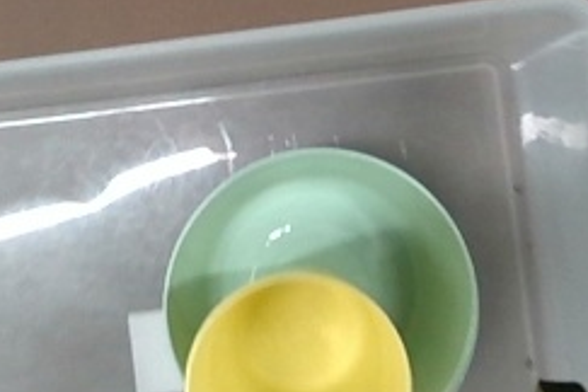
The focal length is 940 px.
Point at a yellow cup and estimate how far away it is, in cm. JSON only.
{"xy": [296, 364], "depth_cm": 35.8}
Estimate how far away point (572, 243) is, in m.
0.358
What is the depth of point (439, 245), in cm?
38.3
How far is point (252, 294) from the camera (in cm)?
33.2
